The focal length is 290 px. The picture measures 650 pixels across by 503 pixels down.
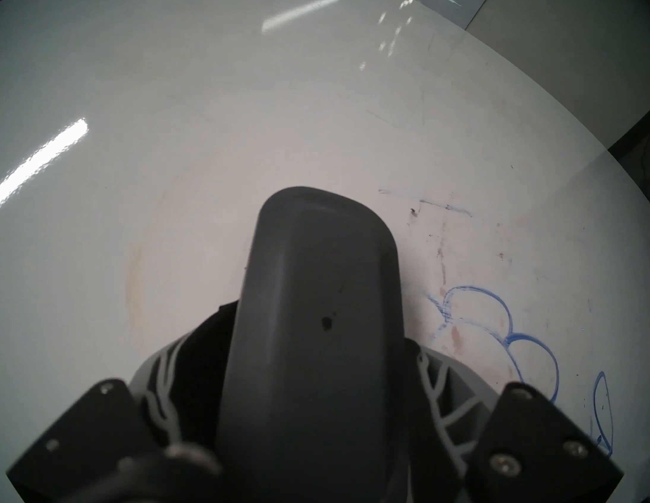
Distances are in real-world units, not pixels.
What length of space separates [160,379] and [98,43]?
221mm

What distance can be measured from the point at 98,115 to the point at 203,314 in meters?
0.12

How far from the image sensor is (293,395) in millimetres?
74

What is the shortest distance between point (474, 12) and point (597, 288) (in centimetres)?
179.9

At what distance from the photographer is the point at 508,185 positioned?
23.4 cm

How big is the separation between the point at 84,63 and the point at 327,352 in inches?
8.51

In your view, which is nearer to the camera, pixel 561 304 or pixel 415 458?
pixel 415 458

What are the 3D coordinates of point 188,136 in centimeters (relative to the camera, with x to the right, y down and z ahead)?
(-6.9, -5.9, 14.0)

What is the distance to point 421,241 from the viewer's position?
6.35 inches

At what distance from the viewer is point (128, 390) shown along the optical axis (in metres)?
0.06

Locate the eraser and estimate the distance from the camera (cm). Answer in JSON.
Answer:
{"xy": [315, 340], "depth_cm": 8.4}

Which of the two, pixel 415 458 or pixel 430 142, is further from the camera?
pixel 430 142

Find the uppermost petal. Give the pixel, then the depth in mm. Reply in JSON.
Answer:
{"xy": [472, 312], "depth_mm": 149}

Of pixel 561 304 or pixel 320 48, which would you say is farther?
pixel 320 48

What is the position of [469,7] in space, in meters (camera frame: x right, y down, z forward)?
(0.773, -1.302, 1.314)

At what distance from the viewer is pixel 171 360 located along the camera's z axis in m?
0.08

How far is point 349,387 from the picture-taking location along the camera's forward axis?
8.1cm

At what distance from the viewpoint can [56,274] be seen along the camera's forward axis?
0.289 ft

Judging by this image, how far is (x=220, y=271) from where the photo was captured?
0.11 meters
